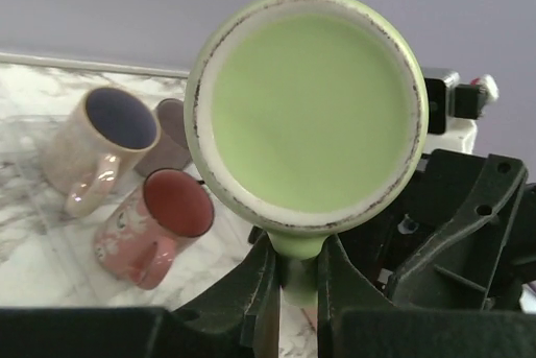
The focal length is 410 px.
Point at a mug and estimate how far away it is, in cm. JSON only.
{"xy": [167, 212], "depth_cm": 47.4}
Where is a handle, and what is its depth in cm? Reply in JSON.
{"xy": [93, 188], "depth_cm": 40.9}
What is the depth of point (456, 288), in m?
0.219
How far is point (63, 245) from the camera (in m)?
0.442
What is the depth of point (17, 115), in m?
0.478
